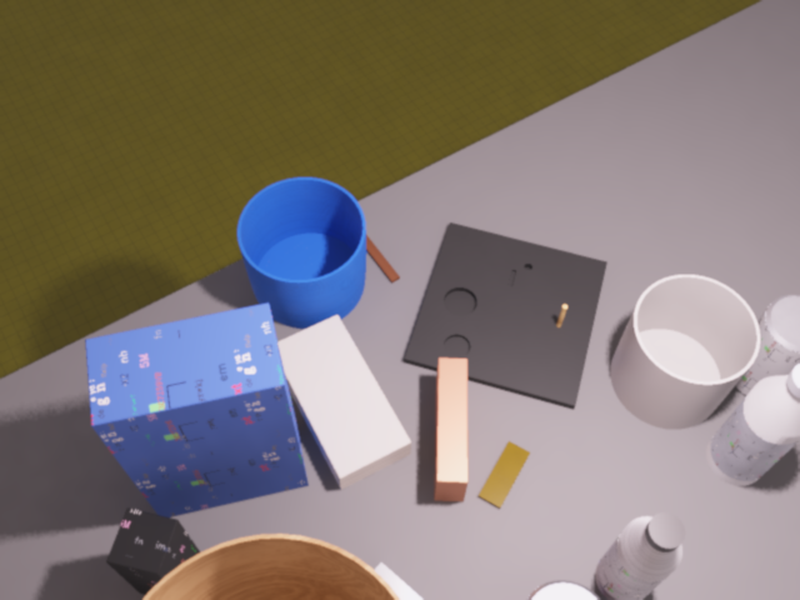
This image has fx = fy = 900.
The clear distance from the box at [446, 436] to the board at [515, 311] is 0.4 cm.
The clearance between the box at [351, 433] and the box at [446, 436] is 2.5 cm.
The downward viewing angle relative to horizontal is 60 deg.
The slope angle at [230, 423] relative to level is 90 deg.
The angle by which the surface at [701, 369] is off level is 0 deg.
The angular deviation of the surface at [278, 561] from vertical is 5 deg.
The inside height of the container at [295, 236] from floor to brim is 10.0 cm.
